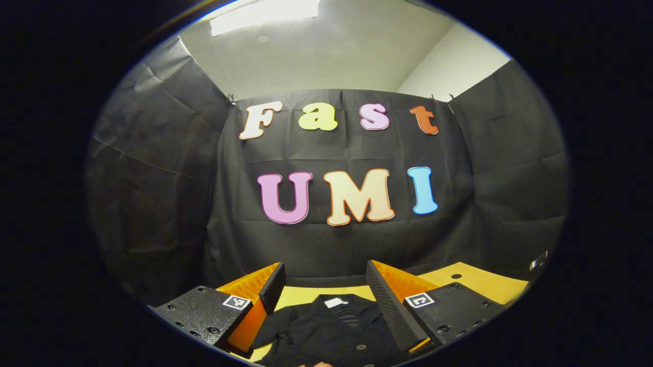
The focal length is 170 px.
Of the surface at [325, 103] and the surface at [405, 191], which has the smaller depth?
surface at [405, 191]
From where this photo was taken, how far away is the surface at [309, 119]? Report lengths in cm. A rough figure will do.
90
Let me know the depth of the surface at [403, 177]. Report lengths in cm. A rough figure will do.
75
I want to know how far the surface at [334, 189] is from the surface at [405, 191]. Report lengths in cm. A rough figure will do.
35
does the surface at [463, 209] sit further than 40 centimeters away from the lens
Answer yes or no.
yes
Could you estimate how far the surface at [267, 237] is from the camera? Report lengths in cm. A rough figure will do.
74
